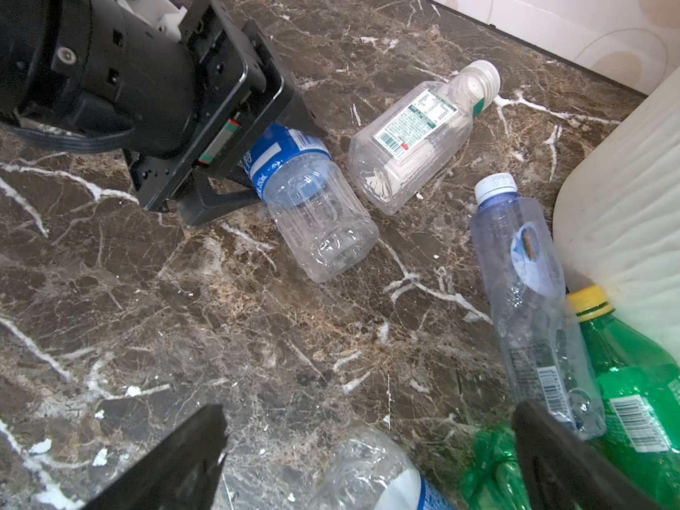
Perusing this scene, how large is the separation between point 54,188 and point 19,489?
0.205 m

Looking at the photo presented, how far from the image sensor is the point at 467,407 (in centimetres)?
22.1

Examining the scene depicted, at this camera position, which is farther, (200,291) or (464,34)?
(464,34)

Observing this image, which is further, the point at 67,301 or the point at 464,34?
the point at 464,34

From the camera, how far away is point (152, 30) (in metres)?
0.143

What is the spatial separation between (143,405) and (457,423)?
0.225m

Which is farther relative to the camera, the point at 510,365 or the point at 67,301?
the point at 67,301

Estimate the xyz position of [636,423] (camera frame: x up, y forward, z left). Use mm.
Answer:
(-100, 172, -187)

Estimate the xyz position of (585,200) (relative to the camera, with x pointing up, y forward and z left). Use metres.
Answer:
(0.041, 0.221, -0.198)

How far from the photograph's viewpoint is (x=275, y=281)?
251mm

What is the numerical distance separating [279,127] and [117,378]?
0.663 ft

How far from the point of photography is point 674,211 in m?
0.151

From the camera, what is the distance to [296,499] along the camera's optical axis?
0.680 ft

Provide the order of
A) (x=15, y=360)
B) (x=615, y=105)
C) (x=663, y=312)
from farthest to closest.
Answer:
(x=615, y=105) → (x=15, y=360) → (x=663, y=312)

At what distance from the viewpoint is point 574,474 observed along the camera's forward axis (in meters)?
0.061

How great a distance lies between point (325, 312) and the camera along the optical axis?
243 millimetres

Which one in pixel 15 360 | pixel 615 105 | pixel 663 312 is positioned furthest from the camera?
pixel 615 105

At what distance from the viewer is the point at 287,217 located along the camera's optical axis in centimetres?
20.6

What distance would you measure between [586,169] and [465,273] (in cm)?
13.5

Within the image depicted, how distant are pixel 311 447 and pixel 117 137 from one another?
0.207m

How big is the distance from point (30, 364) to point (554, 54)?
1.903 feet

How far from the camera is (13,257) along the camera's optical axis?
0.848ft

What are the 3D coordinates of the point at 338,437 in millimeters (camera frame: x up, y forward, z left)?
(-122, 218, -1)
